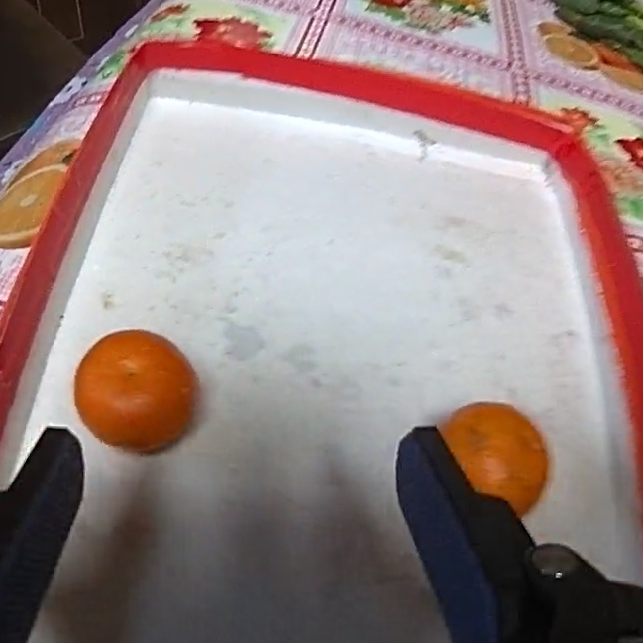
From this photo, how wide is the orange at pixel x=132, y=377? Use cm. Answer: I'd say 3.3 cm.
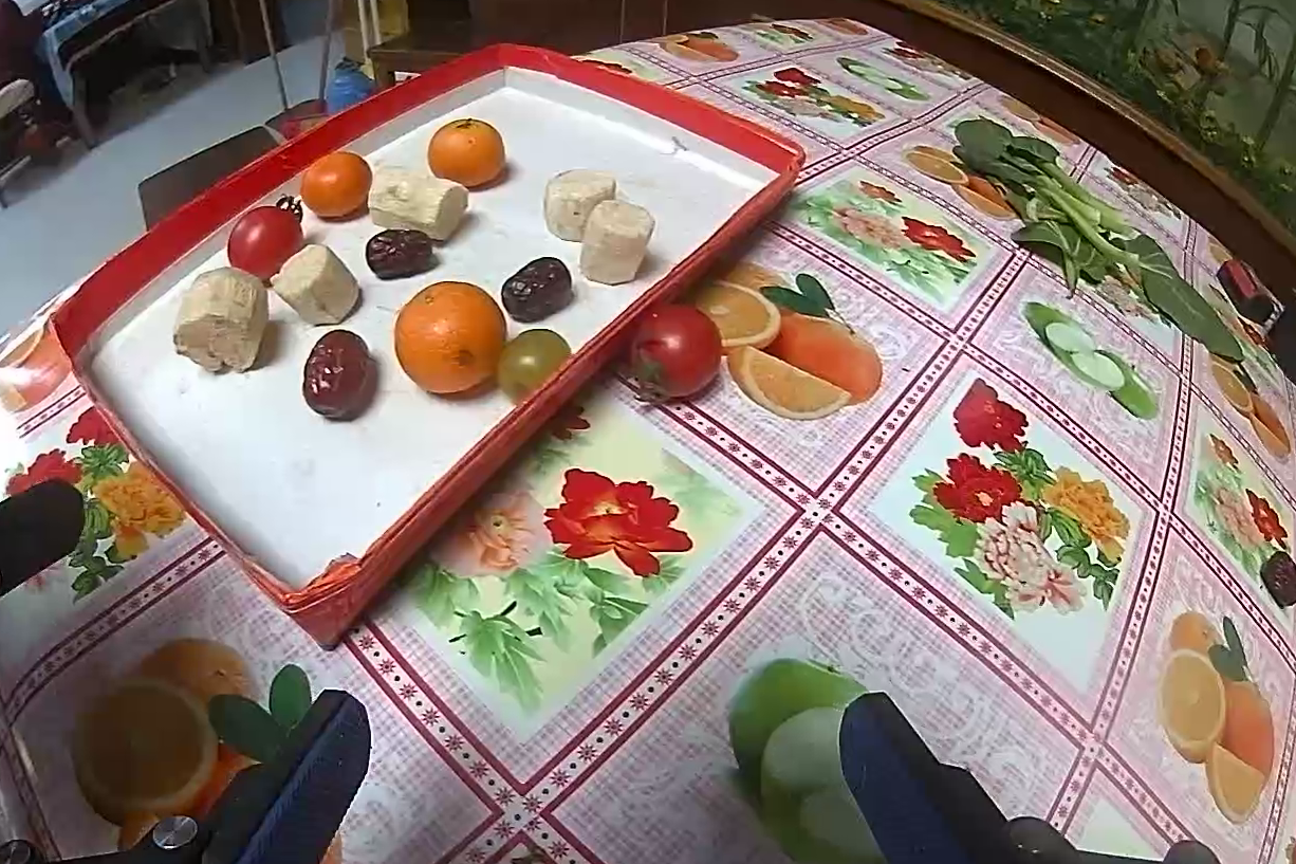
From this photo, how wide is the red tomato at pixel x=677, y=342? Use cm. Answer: I'd say 3.0 cm.
